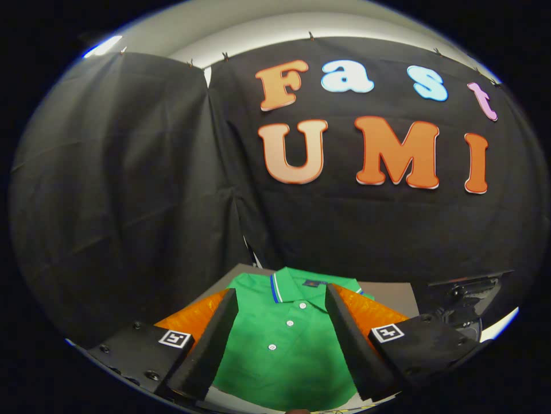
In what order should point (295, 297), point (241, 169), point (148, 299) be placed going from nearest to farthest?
point (295, 297), point (148, 299), point (241, 169)

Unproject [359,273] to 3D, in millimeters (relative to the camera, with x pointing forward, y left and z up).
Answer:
(835, -425, -387)

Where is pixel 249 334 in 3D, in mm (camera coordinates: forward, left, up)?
(221, 40, -220)

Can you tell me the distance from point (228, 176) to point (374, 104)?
2.889ft

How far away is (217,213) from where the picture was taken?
0.987 meters

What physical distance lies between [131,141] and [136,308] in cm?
81.7

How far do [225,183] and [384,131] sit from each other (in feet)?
2.847

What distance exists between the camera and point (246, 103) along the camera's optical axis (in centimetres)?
90.1

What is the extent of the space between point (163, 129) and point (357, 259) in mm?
1177

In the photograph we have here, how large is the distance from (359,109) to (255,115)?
52.7 cm

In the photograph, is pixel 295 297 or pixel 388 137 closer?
pixel 295 297

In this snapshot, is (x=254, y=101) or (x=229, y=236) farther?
(x=229, y=236)

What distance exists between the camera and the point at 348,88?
65.9 cm

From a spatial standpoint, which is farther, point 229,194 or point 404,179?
point 229,194

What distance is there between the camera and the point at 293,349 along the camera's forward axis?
0.186m

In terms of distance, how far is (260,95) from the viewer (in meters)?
0.853

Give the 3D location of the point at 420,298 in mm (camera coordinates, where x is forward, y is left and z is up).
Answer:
(676, -793, -560)

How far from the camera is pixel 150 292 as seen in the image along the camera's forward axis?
61.1 centimetres

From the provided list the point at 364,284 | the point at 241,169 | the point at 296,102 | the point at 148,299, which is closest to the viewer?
the point at 364,284

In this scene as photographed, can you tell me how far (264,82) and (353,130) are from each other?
23.05 inches

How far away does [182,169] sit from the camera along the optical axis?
0.812 meters

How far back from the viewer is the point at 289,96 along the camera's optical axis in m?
0.792

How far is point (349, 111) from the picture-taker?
0.691 meters
